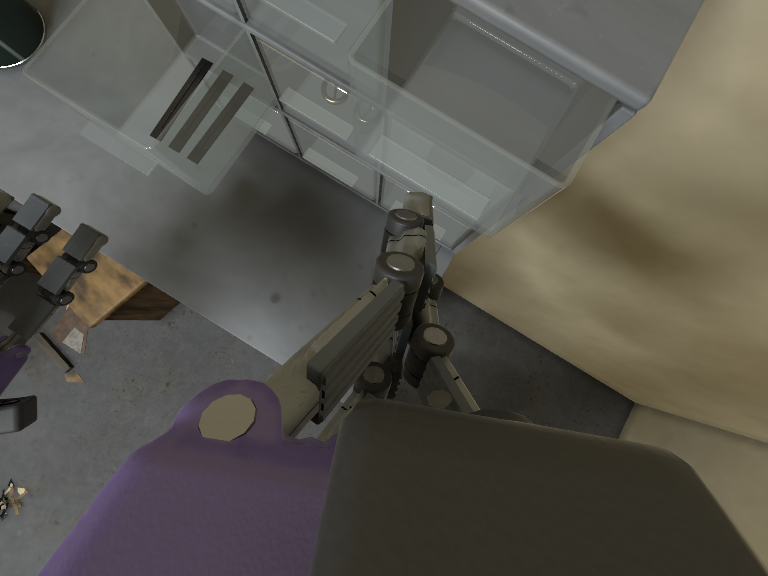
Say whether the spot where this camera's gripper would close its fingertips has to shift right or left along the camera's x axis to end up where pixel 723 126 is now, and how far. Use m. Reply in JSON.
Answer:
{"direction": "right", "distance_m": 0.290}

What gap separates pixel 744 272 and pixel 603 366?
850mm

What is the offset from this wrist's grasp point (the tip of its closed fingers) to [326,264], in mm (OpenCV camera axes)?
(-93, -25, 266)

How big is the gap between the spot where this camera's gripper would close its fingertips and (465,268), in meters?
0.856

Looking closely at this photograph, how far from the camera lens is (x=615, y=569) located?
0.060ft

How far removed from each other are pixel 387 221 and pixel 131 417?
63.50 inches

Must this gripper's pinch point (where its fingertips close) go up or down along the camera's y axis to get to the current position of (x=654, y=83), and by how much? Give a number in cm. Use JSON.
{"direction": "up", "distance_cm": 8.3}

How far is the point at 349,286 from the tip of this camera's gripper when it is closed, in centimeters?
27.1

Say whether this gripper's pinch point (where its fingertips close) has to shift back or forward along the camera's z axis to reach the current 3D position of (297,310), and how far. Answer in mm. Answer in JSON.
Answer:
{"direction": "forward", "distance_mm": 257}

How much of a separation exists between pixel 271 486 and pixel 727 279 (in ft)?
2.044

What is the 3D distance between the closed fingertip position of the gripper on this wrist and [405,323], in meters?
0.062

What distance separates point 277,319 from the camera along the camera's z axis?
408 millimetres

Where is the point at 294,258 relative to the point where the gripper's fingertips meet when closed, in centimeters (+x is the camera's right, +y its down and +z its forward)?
(-13.8, -3.4, 26.5)

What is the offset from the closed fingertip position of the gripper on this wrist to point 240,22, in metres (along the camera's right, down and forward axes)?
(-0.126, -0.203, 0.081)

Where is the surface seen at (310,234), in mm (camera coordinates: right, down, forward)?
(-105, -77, 423)

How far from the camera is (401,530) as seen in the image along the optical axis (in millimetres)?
18

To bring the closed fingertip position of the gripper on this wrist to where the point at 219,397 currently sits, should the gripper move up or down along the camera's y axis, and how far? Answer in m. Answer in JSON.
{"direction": "down", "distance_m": 0.025}

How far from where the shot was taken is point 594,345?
0.950m

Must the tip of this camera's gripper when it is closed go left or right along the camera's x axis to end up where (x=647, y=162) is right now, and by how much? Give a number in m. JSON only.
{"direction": "right", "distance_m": 0.281}

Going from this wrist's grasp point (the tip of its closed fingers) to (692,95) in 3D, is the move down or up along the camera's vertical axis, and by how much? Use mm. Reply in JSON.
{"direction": "up", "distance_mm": 158}
